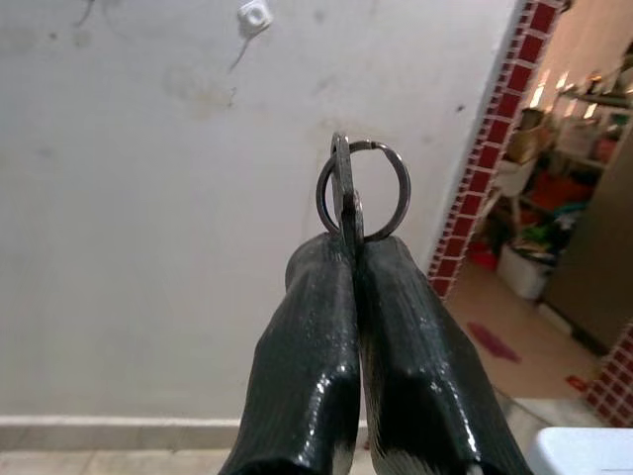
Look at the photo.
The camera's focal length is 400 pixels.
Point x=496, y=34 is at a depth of 76.1 centimeters.
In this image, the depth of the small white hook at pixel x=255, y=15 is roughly 64.5 centimeters.
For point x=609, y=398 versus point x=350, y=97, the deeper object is point x=609, y=398.
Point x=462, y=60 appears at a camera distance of 76.6 centimeters.
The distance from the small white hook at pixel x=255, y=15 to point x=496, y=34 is 46.3 centimeters.
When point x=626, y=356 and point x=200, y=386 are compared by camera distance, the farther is point x=626, y=356.
